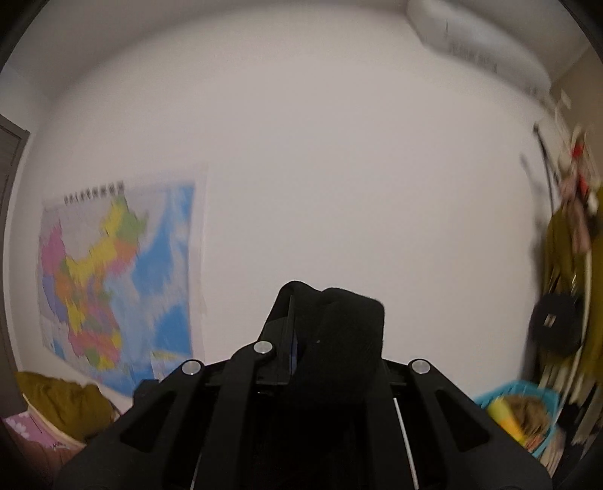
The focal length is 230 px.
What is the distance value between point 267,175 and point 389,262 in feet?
1.076

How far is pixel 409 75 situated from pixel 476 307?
2.282 ft

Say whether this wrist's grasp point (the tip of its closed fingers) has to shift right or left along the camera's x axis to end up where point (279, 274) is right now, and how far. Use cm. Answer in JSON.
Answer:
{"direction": "left", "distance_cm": 4.8}

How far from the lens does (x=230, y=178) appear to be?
503 mm

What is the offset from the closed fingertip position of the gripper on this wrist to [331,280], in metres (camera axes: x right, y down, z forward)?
(0.057, 0.031, 0.340)

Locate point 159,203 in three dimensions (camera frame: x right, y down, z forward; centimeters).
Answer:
(-36.3, -11.0, 50.5)

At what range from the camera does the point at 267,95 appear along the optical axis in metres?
0.524

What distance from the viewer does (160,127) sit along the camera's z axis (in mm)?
530

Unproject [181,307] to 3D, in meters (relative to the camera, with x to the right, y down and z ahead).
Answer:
(-0.283, 0.140, 0.480)

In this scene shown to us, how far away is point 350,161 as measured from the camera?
49.7 centimetres

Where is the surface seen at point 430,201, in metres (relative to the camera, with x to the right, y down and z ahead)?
(0.300, -0.107, 0.483)

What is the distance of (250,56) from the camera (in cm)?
54.3

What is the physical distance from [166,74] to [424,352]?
1168 millimetres

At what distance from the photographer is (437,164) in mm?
491

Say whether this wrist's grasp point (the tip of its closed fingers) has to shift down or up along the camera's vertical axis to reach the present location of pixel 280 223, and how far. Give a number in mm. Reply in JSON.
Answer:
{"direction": "up", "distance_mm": 86}

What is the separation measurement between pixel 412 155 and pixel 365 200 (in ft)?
0.602

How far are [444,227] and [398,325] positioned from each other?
25.2 cm

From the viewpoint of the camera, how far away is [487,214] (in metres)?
0.475

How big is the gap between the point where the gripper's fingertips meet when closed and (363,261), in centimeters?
36.6

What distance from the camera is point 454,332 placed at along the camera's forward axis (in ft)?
1.482

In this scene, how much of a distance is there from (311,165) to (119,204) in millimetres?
551

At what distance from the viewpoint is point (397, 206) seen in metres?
0.484
